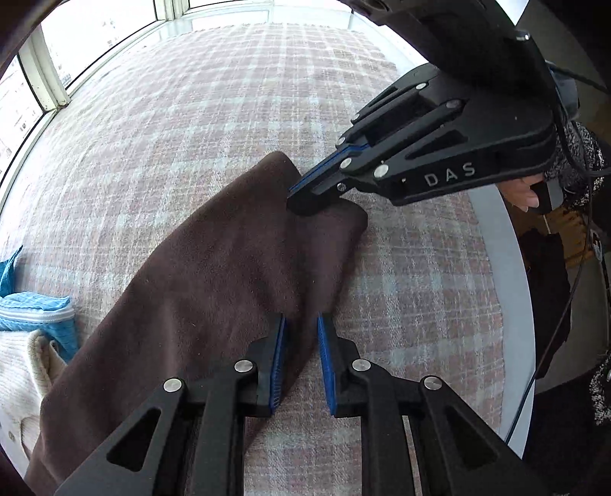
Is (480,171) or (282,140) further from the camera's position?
(282,140)

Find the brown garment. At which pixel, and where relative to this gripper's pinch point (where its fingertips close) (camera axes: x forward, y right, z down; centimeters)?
(214,275), offset (-0.3, -4.9, -2.5)

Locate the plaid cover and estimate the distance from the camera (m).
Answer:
(214, 126), 0.183 m

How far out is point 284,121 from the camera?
0.19 meters

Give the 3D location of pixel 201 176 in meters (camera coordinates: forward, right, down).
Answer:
(0.161, -0.076, -0.062)

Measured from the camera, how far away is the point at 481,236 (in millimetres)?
165

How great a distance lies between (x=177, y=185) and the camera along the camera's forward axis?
0.516 ft

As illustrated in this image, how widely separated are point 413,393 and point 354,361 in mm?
26

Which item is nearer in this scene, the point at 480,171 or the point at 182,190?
the point at 480,171

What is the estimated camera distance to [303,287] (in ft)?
0.44

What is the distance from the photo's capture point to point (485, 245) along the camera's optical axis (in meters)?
0.16

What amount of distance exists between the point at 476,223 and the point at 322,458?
0.22m

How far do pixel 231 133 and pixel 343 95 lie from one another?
137 mm

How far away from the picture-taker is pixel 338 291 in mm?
136

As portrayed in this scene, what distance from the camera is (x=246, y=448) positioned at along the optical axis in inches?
3.98

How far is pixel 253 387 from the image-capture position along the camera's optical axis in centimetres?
7.2

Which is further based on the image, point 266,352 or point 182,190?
point 182,190

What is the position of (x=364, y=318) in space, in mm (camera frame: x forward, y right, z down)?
(134, 39, 36)

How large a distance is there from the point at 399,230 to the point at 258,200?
99 millimetres
